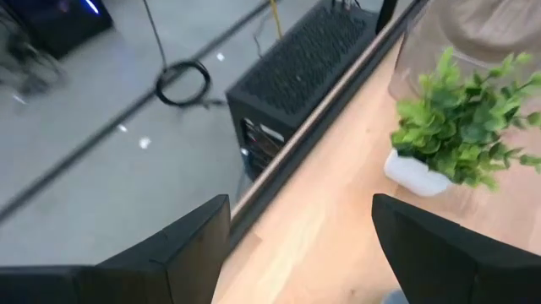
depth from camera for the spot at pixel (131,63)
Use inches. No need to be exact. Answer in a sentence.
The spot at pixel (131,63) lies at roughly 70in from the camera.
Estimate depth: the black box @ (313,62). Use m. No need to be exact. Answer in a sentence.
The camera is separated from the black box @ (313,62) by 0.83m.
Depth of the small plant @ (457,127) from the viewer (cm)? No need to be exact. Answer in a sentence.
Measured from the camera, the small plant @ (457,127) is 22cm away.
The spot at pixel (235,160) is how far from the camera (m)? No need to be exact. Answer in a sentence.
In this image, the depth of the spot at pixel (235,160) is roughly 1.35m.
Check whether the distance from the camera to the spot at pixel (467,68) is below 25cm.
no
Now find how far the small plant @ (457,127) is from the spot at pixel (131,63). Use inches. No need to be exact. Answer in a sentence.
The distance from the spot at pixel (131,63) to the small plant @ (457,127) is 77in.
